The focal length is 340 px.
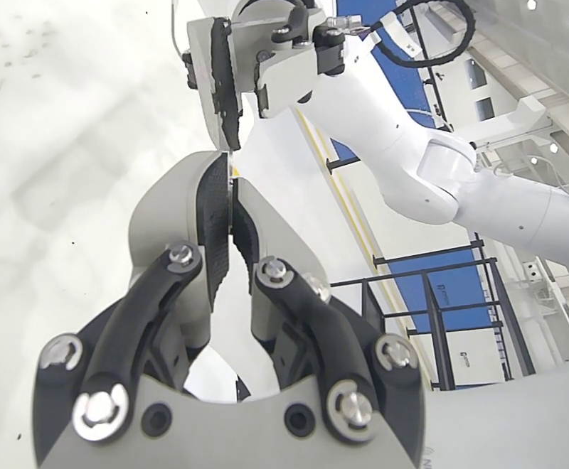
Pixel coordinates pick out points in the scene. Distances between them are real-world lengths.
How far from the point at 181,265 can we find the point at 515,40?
8145mm

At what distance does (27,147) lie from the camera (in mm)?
230

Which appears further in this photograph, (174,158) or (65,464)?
(174,158)

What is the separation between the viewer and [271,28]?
184 mm

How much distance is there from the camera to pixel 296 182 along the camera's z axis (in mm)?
2869

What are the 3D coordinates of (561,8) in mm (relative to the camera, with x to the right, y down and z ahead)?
(4269, -3397, 5016)

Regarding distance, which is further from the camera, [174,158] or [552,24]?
[552,24]

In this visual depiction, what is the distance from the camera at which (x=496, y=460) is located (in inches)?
13.51

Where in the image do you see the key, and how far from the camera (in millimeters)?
(231,194), 120 millimeters

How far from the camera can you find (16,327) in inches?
8.49

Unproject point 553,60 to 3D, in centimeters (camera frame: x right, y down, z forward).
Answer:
(446.0, -283.4, 561.2)

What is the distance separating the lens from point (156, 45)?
0.400m

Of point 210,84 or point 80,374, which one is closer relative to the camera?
point 80,374

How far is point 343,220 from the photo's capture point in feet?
13.088

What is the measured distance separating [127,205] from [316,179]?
10.280 feet

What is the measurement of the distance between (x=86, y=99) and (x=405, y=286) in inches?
183.86

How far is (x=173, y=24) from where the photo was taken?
0.442 metres

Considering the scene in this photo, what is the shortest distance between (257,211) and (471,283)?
4542mm
